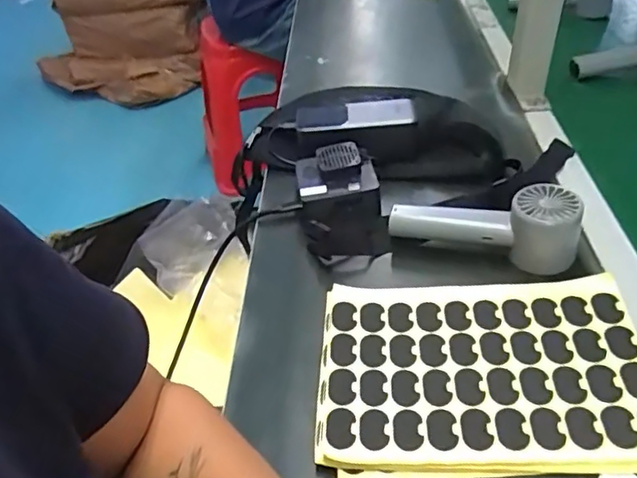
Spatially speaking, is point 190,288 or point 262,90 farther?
point 262,90

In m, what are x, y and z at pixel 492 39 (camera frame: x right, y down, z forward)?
(0.281, -0.324, 0.913)

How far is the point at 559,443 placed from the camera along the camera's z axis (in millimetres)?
351

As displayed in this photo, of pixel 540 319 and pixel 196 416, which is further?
pixel 540 319

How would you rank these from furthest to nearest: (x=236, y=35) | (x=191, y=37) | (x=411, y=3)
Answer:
(x=191, y=37), (x=236, y=35), (x=411, y=3)

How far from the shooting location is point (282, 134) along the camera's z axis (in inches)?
25.17

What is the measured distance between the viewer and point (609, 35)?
3.182 feet

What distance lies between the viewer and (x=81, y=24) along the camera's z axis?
2501mm

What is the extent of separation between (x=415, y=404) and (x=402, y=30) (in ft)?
2.842

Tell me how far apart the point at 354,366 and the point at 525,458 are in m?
0.128

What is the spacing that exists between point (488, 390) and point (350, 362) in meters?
0.098

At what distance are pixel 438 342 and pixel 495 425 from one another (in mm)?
74

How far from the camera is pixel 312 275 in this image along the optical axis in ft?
1.702

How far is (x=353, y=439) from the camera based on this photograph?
0.368m

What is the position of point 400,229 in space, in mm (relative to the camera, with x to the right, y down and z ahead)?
(75, -8, 514)

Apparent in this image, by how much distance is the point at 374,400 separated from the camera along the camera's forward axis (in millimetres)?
391

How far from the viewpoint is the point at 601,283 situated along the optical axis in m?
0.433

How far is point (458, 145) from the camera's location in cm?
60.0

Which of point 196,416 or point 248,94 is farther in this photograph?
point 248,94

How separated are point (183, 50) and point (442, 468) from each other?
2422 mm

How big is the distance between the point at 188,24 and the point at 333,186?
2.124m

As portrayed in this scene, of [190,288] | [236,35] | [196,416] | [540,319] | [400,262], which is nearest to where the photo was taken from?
[196,416]

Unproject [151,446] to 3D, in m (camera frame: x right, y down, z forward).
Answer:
(-0.092, 0.114, 0.313)
